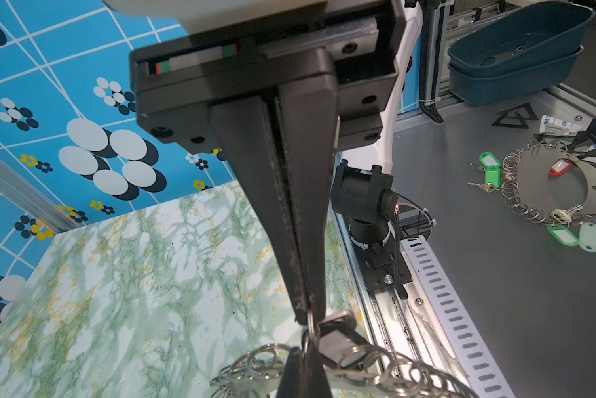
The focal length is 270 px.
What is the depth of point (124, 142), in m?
0.62
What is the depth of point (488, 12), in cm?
94.7
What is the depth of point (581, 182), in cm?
44.2
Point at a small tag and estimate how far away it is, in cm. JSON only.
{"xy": [590, 235], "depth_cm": 38.1}
